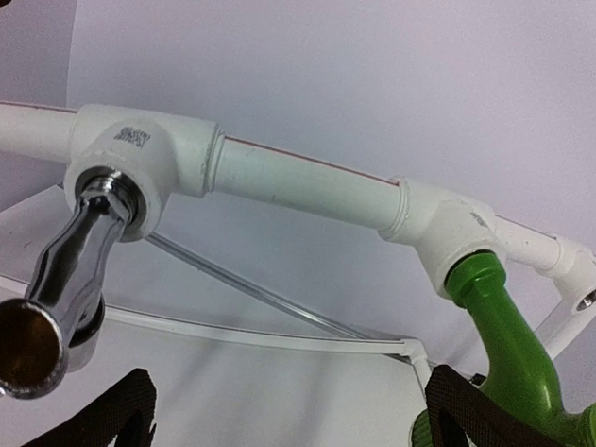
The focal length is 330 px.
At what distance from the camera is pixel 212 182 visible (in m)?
0.128

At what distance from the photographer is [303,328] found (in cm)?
56.7

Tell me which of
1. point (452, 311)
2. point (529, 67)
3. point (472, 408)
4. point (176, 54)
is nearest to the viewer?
point (472, 408)

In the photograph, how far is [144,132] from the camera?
106 mm

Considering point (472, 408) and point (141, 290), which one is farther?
point (141, 290)

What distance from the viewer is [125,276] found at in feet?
1.737

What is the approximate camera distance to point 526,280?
465mm

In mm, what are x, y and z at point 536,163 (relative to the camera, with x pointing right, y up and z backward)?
(355, 89, -390)

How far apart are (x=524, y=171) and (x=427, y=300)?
0.906ft

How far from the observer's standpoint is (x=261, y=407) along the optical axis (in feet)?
1.350

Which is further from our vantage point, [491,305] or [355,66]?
[355,66]

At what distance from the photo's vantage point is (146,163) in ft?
0.319

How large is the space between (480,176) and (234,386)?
474 mm

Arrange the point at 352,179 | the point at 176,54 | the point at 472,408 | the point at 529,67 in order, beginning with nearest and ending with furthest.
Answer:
1. the point at 472,408
2. the point at 352,179
3. the point at 529,67
4. the point at 176,54

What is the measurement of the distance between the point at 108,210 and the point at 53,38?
2.407 feet

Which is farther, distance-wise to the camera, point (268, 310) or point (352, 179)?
point (268, 310)

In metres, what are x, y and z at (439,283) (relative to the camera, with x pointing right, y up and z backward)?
(0.062, -0.026, -0.132)

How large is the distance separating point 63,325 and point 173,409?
15.51 inches

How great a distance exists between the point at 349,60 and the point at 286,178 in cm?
36.6

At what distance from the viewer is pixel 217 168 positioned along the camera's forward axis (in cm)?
12.7

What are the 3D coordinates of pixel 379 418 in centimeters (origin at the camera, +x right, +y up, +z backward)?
(12.9, -30.6, -44.1)

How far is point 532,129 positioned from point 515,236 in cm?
32.9

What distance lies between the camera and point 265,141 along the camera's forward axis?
20.15 inches
